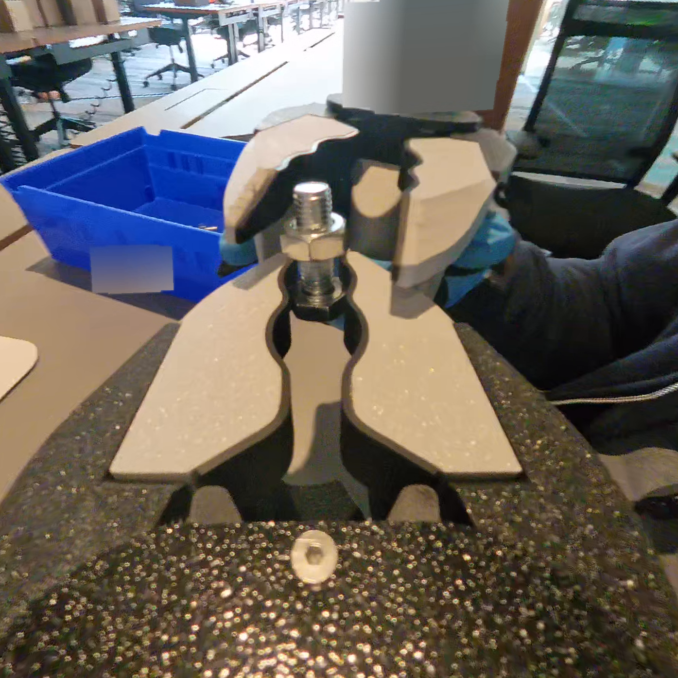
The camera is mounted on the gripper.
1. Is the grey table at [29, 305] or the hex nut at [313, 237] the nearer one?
the hex nut
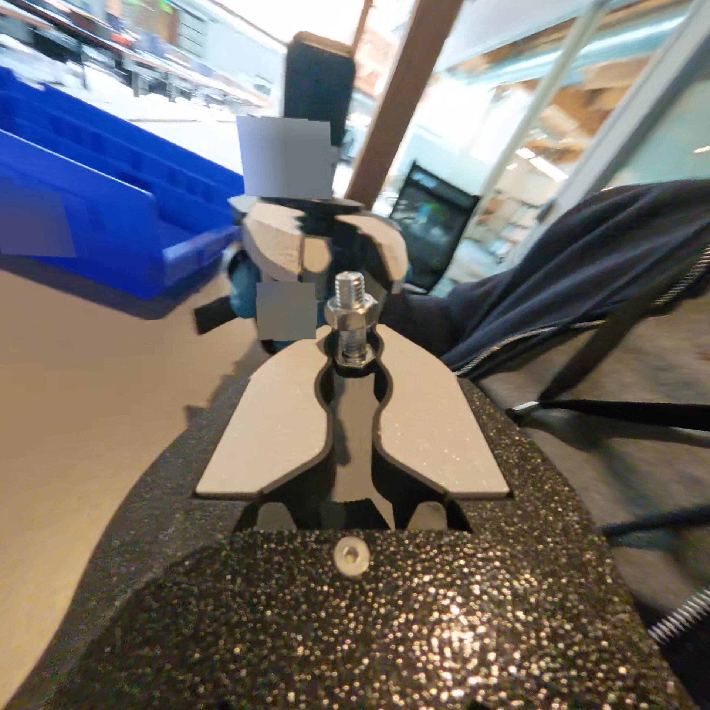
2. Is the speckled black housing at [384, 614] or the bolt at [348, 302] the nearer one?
the speckled black housing
